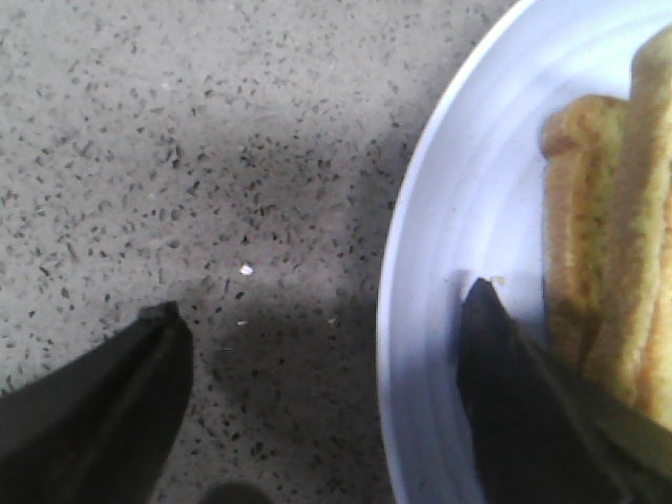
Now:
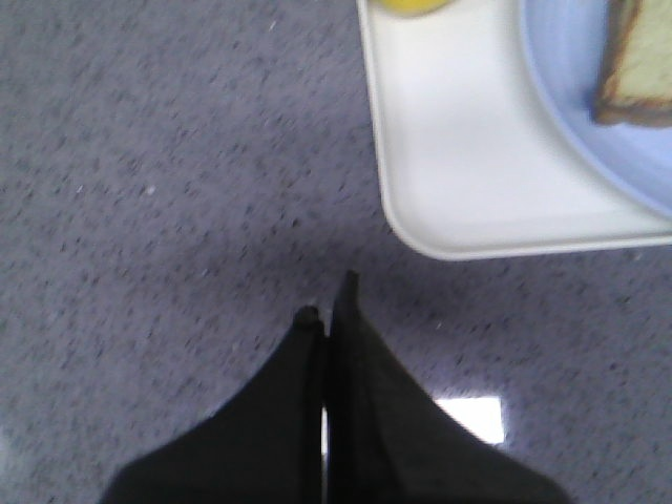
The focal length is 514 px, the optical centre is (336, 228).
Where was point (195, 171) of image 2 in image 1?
out of view
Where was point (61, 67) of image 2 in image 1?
out of view
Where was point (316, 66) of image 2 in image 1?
out of view
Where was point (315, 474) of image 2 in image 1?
on the gripper
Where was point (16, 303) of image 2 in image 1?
out of view
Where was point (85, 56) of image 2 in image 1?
out of view
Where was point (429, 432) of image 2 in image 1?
on the gripper
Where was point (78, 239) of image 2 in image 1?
out of view
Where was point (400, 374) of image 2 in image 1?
on the gripper
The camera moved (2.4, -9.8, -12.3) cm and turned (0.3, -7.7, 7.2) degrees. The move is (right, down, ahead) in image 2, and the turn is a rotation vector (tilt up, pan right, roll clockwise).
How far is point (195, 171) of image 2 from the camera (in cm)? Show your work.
In image 1: out of view, so can't triangulate
Estimated depth ≈ 29.0 cm
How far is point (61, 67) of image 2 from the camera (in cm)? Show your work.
In image 1: out of view, so can't triangulate
Estimated depth ≈ 30.7 cm
